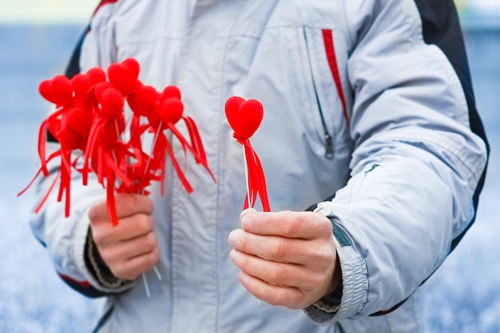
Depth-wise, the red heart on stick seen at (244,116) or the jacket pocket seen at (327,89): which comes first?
The red heart on stick
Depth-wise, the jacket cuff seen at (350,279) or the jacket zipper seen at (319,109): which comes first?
The jacket cuff
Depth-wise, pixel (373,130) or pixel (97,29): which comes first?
Pixel (373,130)
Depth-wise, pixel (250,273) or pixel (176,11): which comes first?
Pixel (250,273)
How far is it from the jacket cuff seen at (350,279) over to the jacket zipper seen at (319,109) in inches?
10.2 in
